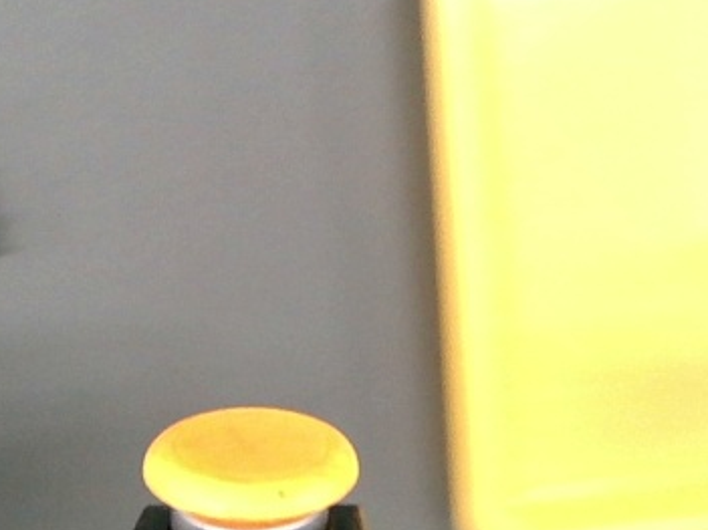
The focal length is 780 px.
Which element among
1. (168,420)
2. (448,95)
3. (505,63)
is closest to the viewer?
(448,95)

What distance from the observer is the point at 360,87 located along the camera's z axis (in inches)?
15.14

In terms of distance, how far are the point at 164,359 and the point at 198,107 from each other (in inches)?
5.18

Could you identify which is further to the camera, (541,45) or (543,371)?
(543,371)

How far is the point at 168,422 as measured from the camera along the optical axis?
41.2cm

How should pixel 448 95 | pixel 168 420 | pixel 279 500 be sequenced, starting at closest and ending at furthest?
pixel 279 500 < pixel 448 95 < pixel 168 420

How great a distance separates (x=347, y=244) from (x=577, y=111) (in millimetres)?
131

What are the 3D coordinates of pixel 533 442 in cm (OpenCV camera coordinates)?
(9.8, 9.8, 43.5)

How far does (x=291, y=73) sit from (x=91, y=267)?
140 millimetres

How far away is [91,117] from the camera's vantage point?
1.225 feet

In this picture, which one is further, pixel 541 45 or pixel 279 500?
pixel 541 45

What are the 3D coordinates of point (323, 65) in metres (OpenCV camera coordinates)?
(-0.015, -0.096, 0.380)

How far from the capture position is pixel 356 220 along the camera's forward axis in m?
0.40

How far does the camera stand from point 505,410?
16.85 inches

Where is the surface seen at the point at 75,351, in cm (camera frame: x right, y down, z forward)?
(-14.6, 4.6, 39.8)

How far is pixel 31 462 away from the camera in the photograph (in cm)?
40.9

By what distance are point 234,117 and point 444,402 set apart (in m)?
0.19

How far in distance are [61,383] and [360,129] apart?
8.05 inches

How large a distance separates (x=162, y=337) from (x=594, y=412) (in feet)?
0.78

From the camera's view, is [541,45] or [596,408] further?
[596,408]

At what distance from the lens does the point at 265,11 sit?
37.2cm

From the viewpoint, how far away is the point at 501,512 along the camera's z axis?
1.394 ft

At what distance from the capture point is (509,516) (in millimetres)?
429
